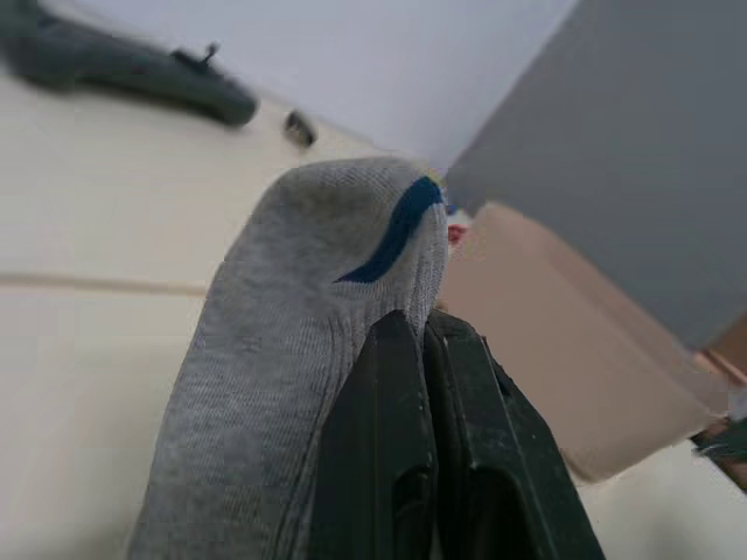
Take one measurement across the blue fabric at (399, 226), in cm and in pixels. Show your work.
Real size ≈ 2.9 cm
Edges: (358, 281), (434, 182)
Apparent size = √((434 − 358)² + (281 − 182)²) = 125 px
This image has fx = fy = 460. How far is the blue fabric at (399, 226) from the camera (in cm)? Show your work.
Distance from the camera = focal length × real size / apparent size = 460 × 2.9 / 125 = 10.7 cm
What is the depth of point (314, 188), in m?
0.119
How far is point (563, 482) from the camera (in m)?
0.057
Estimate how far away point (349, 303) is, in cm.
10.8
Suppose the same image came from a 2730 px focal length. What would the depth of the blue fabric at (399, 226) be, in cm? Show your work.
Distance from the camera = focal length × real size / apparent size = 2730 × 2.9 / 125 = 63.3 cm
